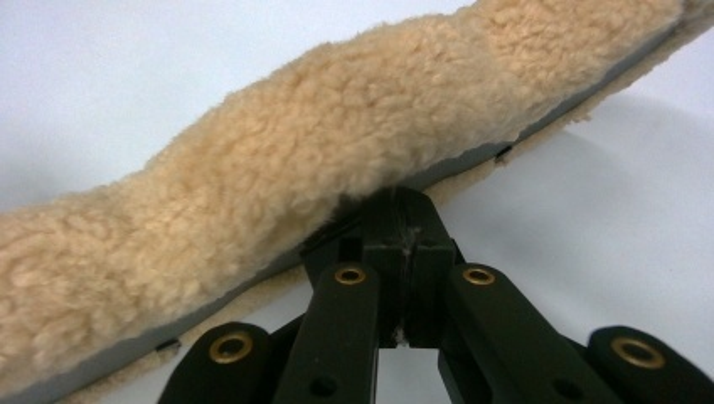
[request] What is the distance between the camera and the surface at (191,150)? Give it in mm. Answer in a sentence.
[reply] It's roughly 84 mm from the lens.
[request] What's the as-the-crow-flies distance from the surface at (559,162) to the surface at (546,199)? Give it in mm. Tell me briefly.
[reply] About 25 mm, straight-line.
[request] How far from the camera would you say the surface at (559,162) is? Give it in mm. Tell me briefly.
[reply] About 193 mm.
[request] Which sits closer to the camera, the surface at (687,356) or the surface at (56,253), in this frame? Answer in a sentence.
[reply] That would be the surface at (56,253).
[request] I'd like the distance from the camera to the surface at (415,359). Give it in mm. Answer in a sentence.
[reply] It's about 155 mm away.
[request] Can you measure the surface at (415,359) to the surface at (687,356)? Give it in mm. Tell me briefly.
[reply] ~108 mm
[request] how far away is the surface at (546,199) from the camera in this shot
Give it in mm. Tell me briefly.
[reply] Roughly 184 mm from the viewpoint.
